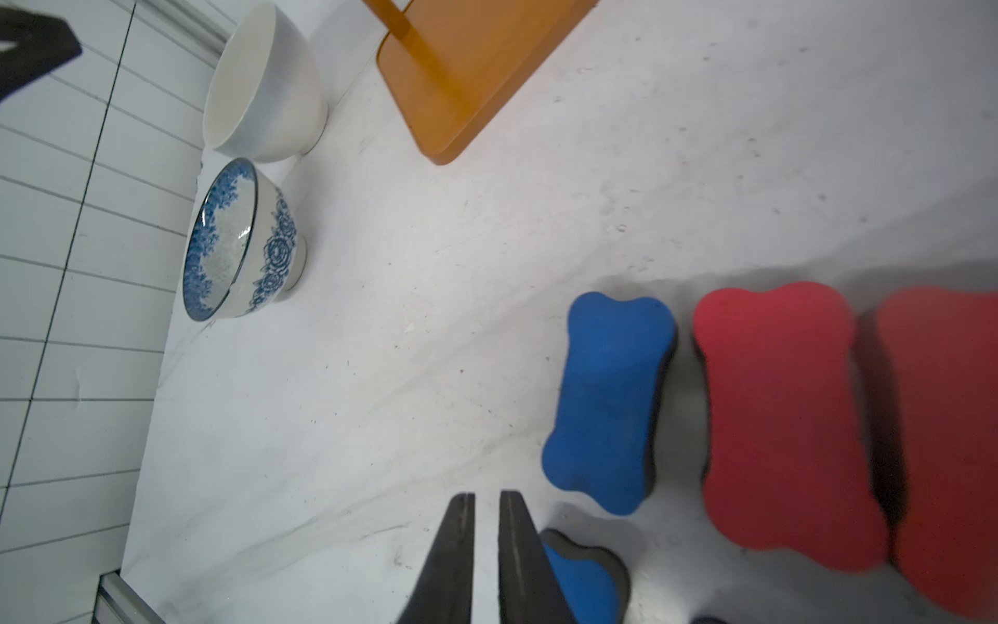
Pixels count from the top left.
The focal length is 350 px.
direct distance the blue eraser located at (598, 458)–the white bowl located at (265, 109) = 0.31m
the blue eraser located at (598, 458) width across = 0.03m
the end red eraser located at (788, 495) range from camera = 0.10m
